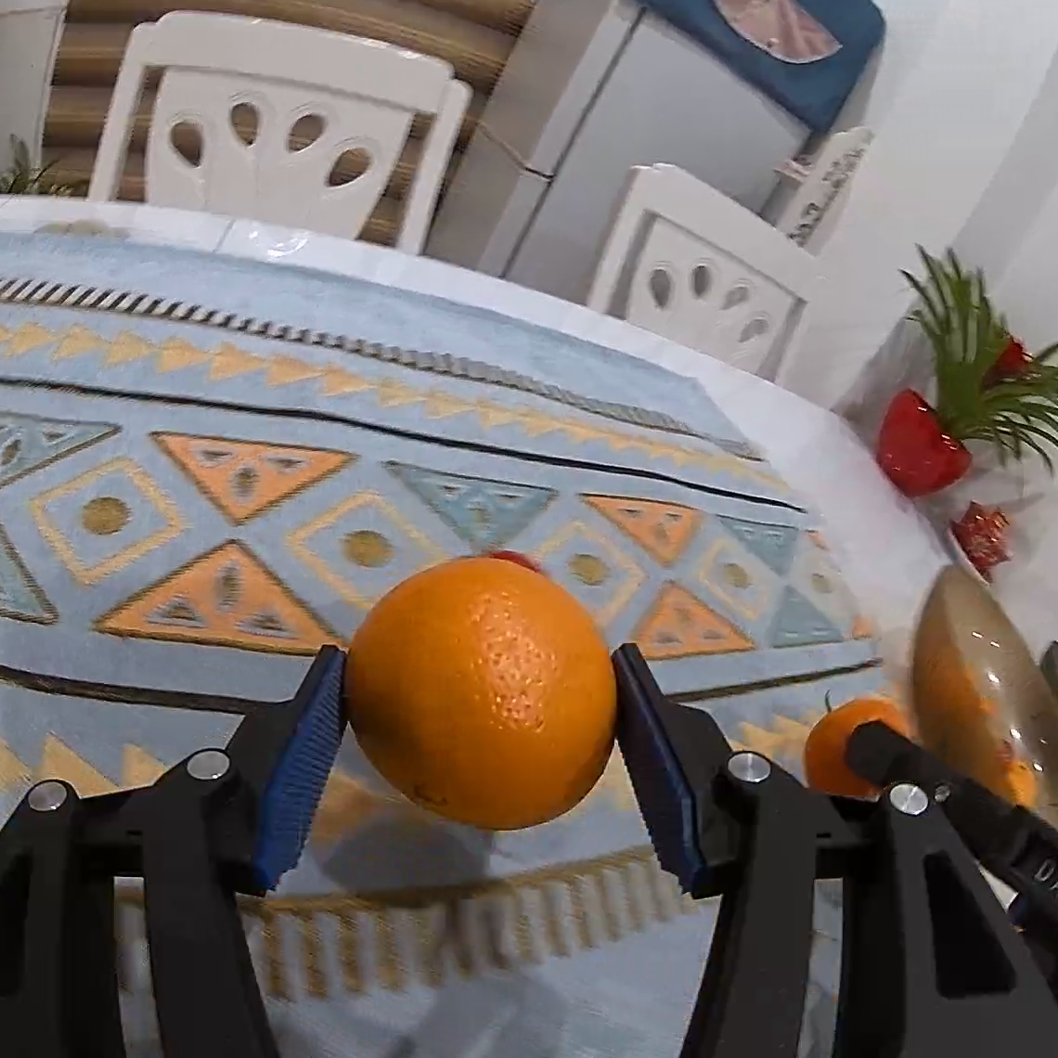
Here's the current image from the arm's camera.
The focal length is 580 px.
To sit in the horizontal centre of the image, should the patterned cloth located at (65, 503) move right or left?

right

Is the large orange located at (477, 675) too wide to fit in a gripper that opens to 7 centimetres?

No

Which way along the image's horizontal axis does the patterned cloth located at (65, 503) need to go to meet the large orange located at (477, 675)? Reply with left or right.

right

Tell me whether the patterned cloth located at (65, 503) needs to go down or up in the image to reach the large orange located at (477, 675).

down

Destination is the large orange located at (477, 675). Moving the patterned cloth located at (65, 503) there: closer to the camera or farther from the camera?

closer

